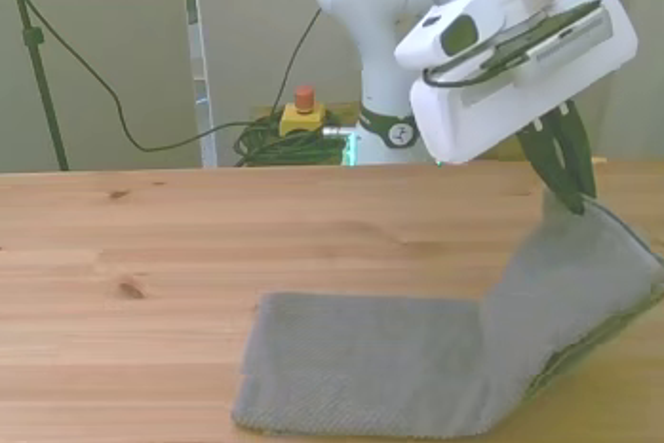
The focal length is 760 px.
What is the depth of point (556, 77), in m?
0.604
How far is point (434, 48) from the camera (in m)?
0.558
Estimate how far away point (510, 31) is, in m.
0.577
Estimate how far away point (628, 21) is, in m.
0.616
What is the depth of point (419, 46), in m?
0.574
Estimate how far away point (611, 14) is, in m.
0.611
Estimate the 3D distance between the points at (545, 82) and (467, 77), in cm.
7.1
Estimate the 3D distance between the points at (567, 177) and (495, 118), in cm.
9.0
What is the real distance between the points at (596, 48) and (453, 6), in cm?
13.1
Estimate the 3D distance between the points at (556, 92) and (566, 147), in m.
0.049
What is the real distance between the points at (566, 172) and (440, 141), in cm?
12.3
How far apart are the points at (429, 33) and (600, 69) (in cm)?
15.2
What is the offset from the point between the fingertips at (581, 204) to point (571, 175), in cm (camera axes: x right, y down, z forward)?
-1.6, -2.3, -2.0
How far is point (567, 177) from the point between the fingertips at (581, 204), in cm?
3.5
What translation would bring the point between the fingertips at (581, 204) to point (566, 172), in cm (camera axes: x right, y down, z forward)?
-2.1, -2.6, -2.2
